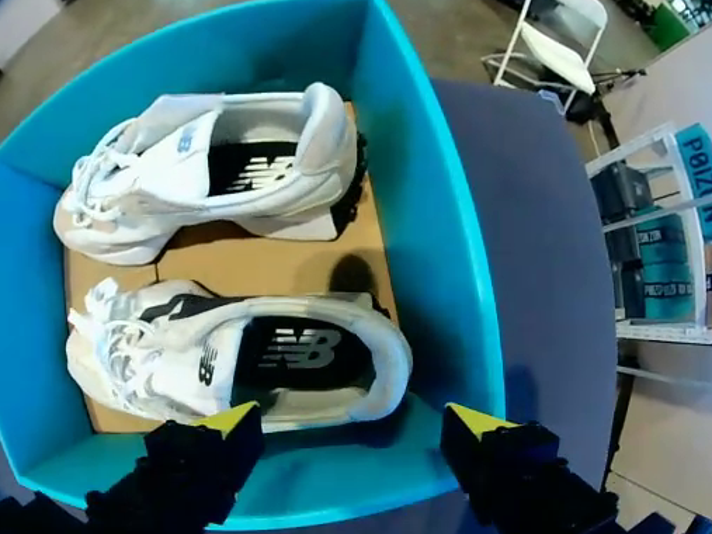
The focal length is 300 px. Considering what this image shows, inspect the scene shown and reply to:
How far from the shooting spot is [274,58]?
0.609 feet

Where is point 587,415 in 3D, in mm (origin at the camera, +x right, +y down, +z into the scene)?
(310, 185, 265)

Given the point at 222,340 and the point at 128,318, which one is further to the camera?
the point at 128,318

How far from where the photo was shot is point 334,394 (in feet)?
0.59

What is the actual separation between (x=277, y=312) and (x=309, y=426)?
66 mm

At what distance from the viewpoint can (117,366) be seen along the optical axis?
0.13 meters

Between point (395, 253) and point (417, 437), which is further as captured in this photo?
point (395, 253)

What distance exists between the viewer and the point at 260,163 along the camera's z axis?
207 millimetres

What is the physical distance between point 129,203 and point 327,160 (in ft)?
0.38

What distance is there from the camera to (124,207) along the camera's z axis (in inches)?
5.29

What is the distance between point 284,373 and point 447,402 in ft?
0.37

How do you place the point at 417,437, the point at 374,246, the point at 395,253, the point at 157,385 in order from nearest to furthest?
the point at 157,385, the point at 417,437, the point at 395,253, the point at 374,246

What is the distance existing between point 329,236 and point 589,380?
0.36 m

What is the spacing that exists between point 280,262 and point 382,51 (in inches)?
7.13

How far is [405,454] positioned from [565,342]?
10.01 inches

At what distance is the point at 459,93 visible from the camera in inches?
11.75

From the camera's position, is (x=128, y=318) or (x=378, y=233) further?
(x=378, y=233)

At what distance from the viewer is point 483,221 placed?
0.910ft

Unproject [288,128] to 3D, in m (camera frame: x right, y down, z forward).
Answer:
(-0.049, -0.103, 0.199)

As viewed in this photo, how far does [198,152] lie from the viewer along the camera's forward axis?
14.3 centimetres

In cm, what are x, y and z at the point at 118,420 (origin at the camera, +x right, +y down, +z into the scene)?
(-24.7, 14.9, 19.9)

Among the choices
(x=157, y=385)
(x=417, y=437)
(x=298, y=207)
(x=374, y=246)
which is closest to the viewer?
(x=157, y=385)

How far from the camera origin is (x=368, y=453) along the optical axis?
0.479ft
